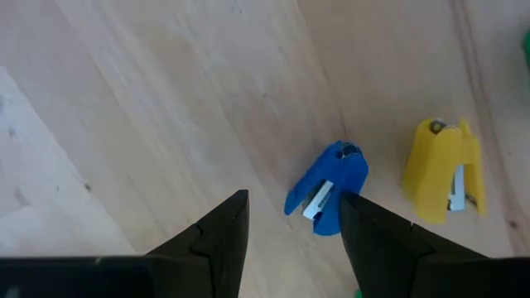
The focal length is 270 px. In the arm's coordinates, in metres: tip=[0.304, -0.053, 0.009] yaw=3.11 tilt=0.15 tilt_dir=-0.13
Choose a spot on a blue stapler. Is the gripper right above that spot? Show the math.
Blue stapler: at (327, 189)
Where the gripper would land: (293, 187)
Gap right in the image: about 0.015 m
Gap up in the image: about 0.003 m
Image right, in the arm's axes = (cos(yaw), sin(yaw)) = (cos(3.11), sin(3.11)) = (-1.000, 0.032)
Image up, in the arm's axes = (-sin(yaw), cos(yaw)) = (-0.032, -1.000)
Move = gap right * image right + gap up * image up = 0.015 * (-1.000, 0.032) + 0.003 * (-0.032, -1.000) = (-0.015, -0.003) m
Goal = tip + move = (0.304, -0.053) + (-0.015, -0.003) = (0.289, -0.056) m
Length of the move = sqrt((-0.015)^2 + (-0.003)^2) = 0.015 m
Lined up (within 0.02 m)? 0.015 < 0.02, so yes
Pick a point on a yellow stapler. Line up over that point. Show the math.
Yellow stapler: at (443, 170)
Where the gripper would land: (293, 187)
Gap right in the image: about 0.055 m
Gap up in the image: about 0.016 m
Image right, in the arm's axes = (cos(yaw), sin(yaw)) = (cos(3.11), sin(3.11)) = (-1.000, 0.032)
Image up, in the arm's axes = (-sin(yaw), cos(yaw)) = (-0.032, -1.000)
Move = gap right * image right + gap up * image up = 0.055 * (-1.000, 0.032) + 0.016 * (-0.032, -1.000) = (-0.056, -0.014) m
Goal = tip + move = (0.304, -0.053) + (-0.056, -0.014) = (0.248, -0.067) m
Length of the move = sqrt((-0.056)^2 + (-0.014)^2) = 0.058 m
Lined up already (within 0.02 m)? 0.058 >= 0.02, so no
